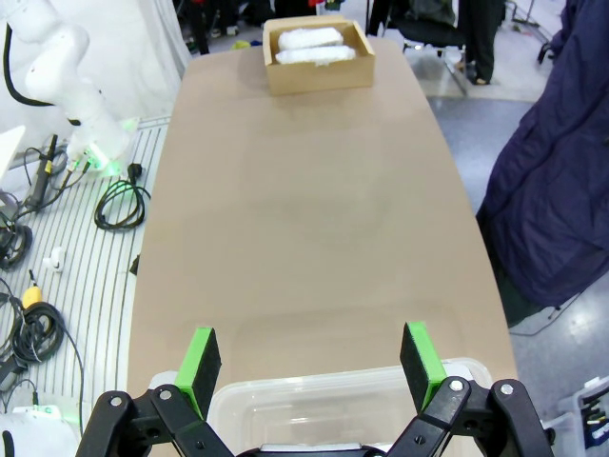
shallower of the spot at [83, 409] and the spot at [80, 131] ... spot at [83, 409]
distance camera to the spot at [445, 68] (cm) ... 227
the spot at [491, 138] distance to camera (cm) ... 188
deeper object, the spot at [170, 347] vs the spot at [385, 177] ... spot at [385, 177]
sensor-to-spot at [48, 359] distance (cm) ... 60
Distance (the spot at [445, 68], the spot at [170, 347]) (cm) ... 262
